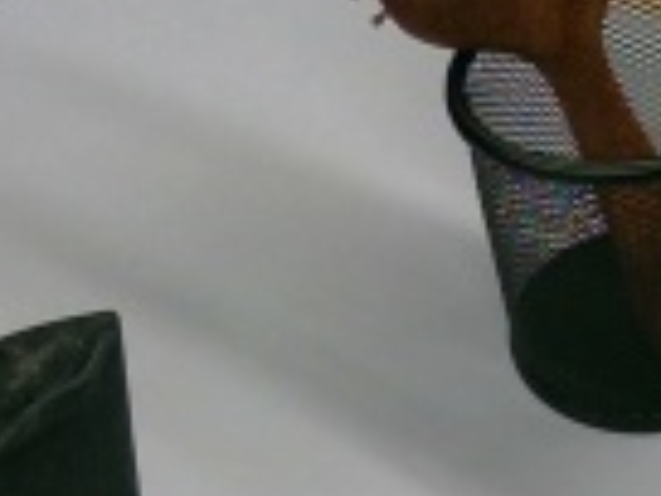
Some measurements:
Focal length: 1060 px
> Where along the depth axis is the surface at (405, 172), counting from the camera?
40.4 cm
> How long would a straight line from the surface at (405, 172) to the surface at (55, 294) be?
13.4 cm
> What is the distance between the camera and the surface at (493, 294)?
34.4 cm
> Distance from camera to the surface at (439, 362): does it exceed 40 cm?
No
